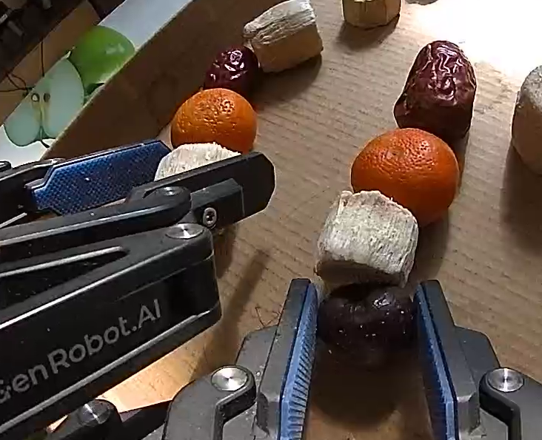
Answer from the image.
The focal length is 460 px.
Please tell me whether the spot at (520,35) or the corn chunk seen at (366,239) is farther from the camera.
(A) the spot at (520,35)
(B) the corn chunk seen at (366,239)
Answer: A
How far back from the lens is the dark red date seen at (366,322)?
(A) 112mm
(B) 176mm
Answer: A
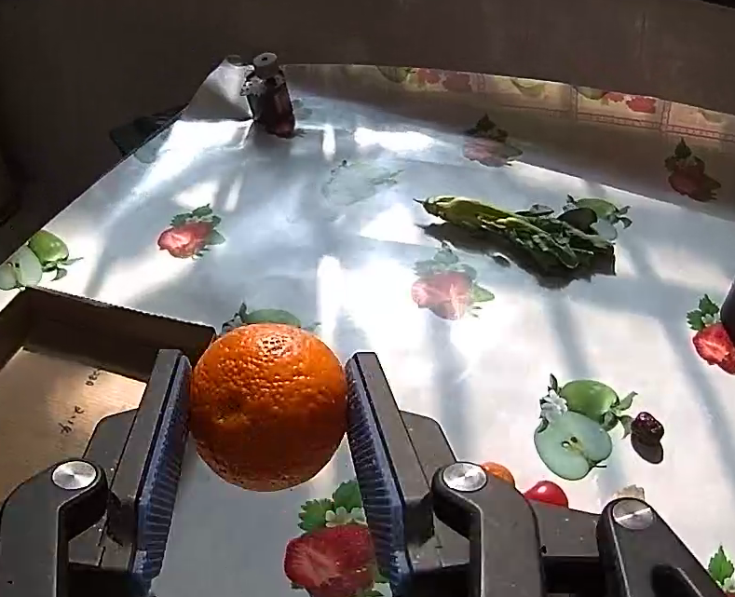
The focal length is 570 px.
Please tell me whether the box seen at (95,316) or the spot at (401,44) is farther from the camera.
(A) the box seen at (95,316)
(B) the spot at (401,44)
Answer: B
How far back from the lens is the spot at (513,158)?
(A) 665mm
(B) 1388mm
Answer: A
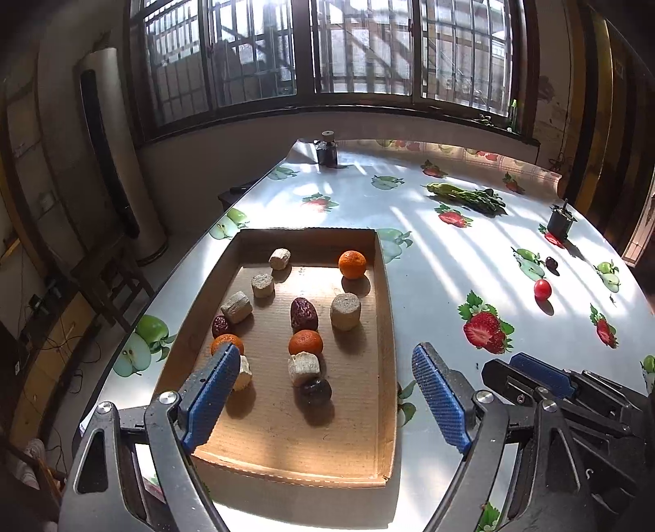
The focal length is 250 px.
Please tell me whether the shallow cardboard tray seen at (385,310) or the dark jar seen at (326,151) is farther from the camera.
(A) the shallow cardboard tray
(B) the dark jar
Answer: B
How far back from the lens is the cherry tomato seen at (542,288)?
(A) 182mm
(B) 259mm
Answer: B
